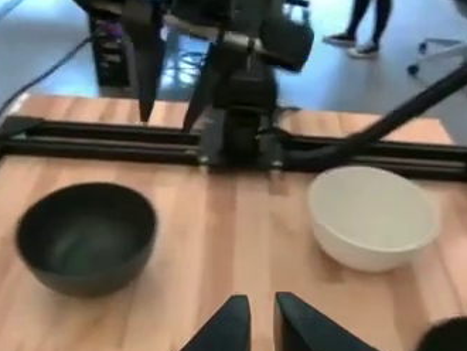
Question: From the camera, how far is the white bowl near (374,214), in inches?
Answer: approximately 23in

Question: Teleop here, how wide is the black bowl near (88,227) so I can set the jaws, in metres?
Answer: approximately 0.14m

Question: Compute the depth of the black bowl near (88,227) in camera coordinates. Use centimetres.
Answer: approximately 55cm

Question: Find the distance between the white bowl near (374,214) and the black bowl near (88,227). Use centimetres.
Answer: approximately 36cm

